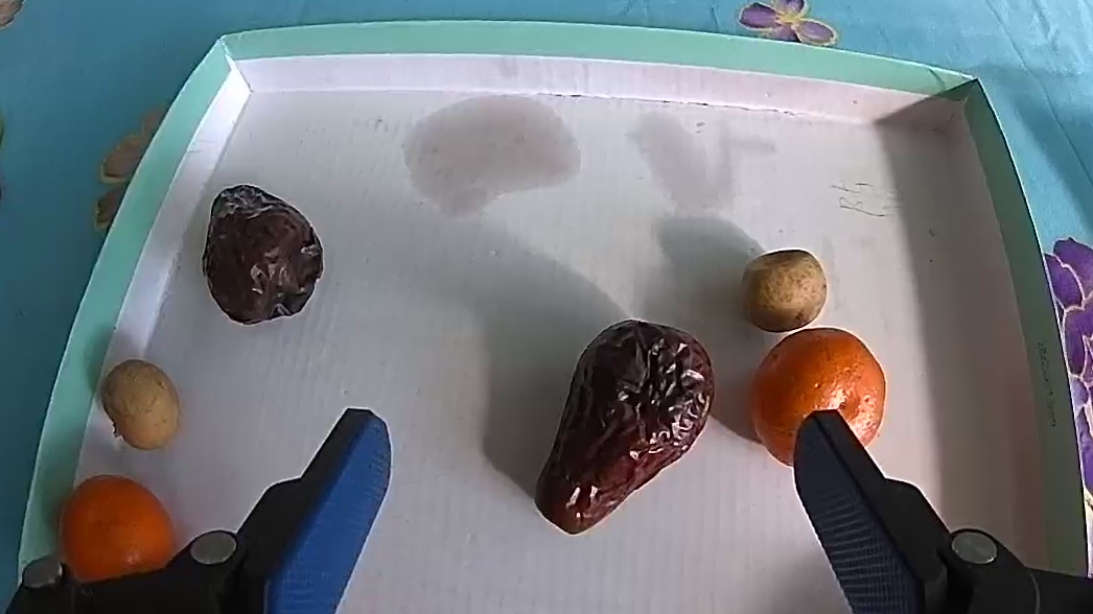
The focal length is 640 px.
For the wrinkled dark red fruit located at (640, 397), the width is 30 millimetres.
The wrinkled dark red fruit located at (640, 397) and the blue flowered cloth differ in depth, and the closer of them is the wrinkled dark red fruit.
